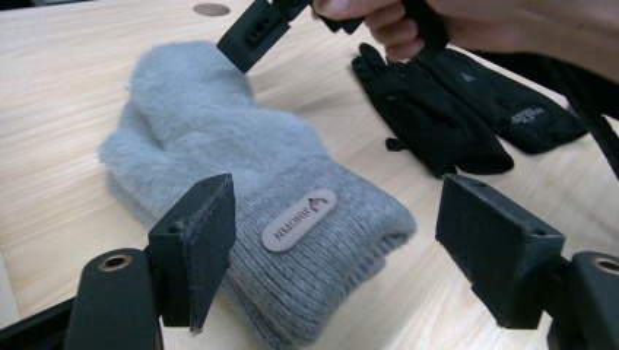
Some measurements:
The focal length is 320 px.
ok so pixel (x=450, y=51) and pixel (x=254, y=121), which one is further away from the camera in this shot pixel (x=450, y=51)
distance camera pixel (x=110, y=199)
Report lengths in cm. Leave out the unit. 20.8
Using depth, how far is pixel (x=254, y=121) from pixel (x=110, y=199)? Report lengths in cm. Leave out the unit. 11.4
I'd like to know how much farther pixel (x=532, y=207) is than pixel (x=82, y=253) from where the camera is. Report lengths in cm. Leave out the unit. 7.3
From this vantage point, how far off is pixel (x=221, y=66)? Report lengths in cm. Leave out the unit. 22.1
